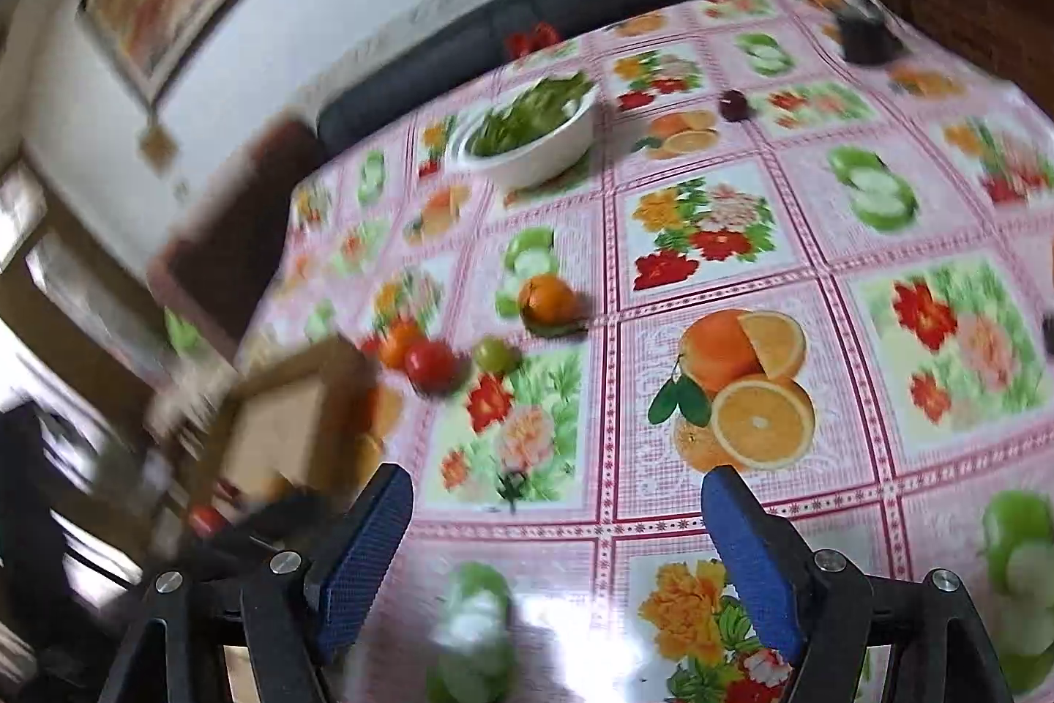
- the tomato at column 430, row 365 width estimate: 3.3 cm
- further back: the tomato at column 430, row 365 or the orange at column 763, row 422: the tomato
